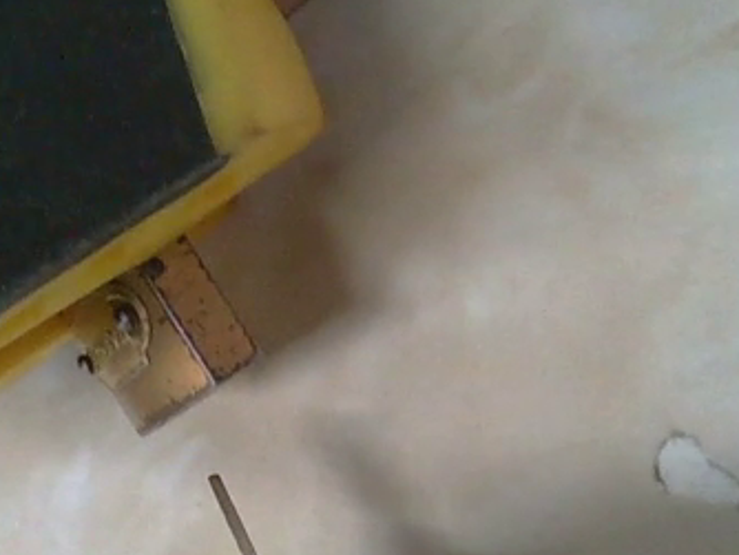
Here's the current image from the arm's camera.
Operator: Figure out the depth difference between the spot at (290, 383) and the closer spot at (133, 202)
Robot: ~4.5 cm
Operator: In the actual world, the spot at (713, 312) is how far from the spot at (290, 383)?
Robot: ~5.7 cm
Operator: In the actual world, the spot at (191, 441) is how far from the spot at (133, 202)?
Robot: ~6.4 cm
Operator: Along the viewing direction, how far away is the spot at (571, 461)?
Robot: ~9.1 cm
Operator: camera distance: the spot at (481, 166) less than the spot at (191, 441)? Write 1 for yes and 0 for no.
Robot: 1
